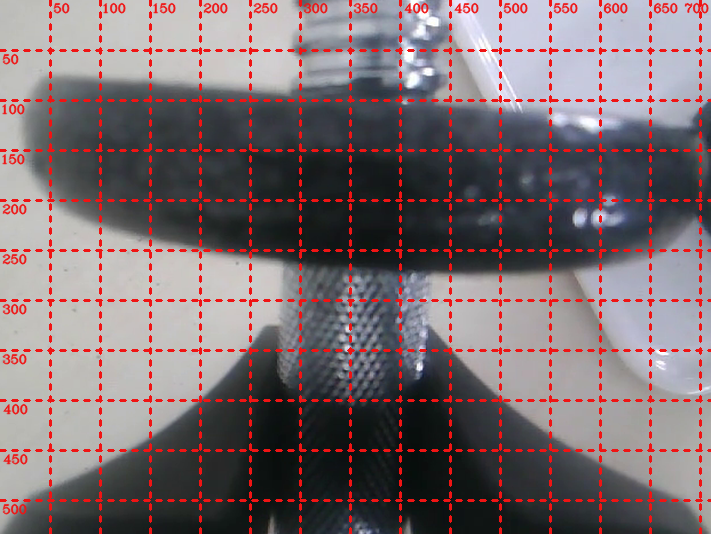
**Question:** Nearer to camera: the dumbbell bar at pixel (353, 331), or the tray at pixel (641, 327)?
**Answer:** The closer one is the dumbbell bar.

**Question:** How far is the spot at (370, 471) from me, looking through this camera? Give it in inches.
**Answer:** Approximately 3.9in.

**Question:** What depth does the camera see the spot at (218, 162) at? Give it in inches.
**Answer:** Estimated at 2.6in.

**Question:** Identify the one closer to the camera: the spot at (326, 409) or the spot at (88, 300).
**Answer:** Going with the spot at (326, 409).

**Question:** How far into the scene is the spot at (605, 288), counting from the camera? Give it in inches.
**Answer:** Around 9.8in.

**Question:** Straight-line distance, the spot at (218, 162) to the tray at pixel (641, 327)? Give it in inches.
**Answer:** My estimate is 9.0in.

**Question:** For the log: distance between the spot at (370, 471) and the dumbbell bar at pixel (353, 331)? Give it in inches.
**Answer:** I get 1.0in.

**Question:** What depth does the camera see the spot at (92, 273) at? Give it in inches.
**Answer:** It's about 9.2in away.

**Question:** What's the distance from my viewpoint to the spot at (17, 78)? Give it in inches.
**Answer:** 10.1in.

